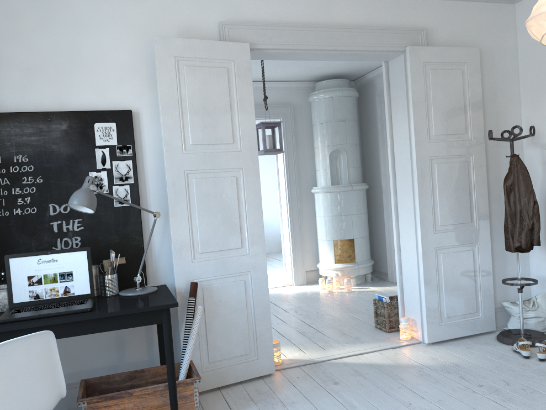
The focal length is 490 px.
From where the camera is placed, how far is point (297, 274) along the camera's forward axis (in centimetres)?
679

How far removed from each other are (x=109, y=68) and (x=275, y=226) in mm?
7937

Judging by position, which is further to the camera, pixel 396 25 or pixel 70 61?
pixel 396 25

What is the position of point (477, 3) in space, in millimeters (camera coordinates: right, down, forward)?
(1700, -1674, 4112)

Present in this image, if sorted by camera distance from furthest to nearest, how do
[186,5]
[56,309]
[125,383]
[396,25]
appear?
1. [396,25]
2. [186,5]
3. [125,383]
4. [56,309]

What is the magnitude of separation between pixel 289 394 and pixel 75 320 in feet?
4.76

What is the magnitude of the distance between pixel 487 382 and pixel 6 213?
10.4 feet

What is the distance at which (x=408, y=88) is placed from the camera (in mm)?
3842

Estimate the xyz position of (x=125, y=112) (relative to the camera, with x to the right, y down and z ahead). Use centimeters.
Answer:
(-96, -60, 318)

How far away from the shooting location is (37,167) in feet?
9.90

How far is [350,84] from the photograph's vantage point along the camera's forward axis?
23.0 feet

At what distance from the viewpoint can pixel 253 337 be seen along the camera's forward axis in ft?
11.2

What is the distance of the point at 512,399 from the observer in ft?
9.26

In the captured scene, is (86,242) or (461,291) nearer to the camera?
(86,242)

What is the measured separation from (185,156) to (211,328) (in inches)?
45.6

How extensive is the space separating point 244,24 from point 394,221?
2010 millimetres

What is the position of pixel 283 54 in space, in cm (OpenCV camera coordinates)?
(8, -111, 366)

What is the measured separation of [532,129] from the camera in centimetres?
415

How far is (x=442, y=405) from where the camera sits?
2812mm

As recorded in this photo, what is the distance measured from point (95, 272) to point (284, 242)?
4.22 meters

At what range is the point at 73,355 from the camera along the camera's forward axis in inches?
123

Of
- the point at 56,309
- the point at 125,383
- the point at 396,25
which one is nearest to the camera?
the point at 56,309

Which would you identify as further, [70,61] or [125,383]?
[70,61]
